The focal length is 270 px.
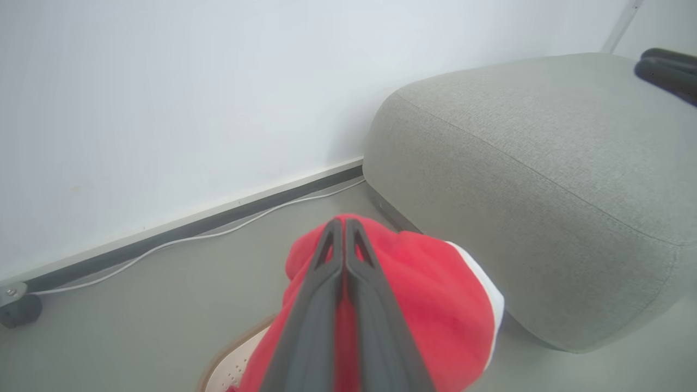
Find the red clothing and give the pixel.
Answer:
[430, 294]

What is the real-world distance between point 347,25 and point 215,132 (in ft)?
1.169

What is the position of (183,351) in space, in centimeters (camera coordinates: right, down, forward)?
(-30.4, 26.6, 47.1)

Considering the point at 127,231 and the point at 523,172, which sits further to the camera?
the point at 127,231

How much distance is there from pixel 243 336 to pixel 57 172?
0.438 metres

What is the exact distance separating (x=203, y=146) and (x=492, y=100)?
570 millimetres

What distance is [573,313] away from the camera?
35.6 centimetres

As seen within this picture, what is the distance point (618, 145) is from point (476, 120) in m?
0.202

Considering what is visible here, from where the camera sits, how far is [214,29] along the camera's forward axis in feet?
1.424

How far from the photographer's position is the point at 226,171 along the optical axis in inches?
24.25

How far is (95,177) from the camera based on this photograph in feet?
1.539

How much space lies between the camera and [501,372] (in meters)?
0.479

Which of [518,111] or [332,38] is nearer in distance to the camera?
[518,111]

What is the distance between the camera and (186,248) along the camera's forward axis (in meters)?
0.633

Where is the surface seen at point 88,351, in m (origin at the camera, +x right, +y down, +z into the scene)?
(-0.481, 0.268, 0.454)

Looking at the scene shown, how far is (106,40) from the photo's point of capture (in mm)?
365

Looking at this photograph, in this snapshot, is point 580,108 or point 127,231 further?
point 127,231

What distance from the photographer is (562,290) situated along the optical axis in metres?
0.356
